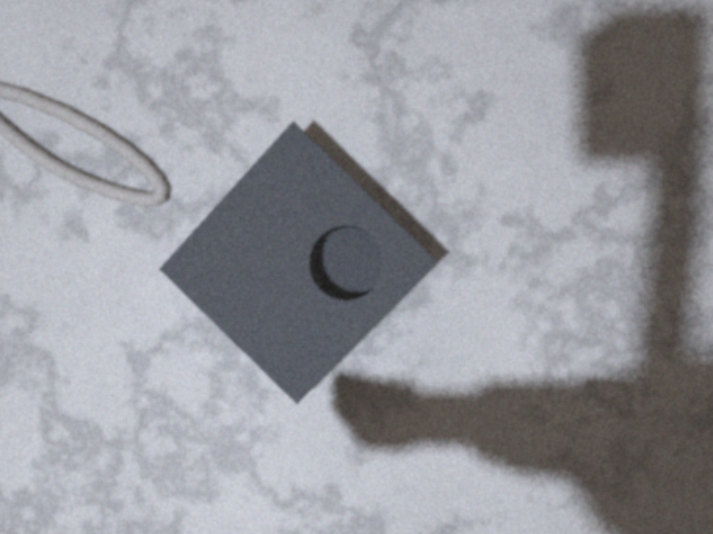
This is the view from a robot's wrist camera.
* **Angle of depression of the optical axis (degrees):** 86
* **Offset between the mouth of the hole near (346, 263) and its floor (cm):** 1.7
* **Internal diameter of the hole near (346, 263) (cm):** 3.0
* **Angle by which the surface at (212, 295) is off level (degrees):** 0
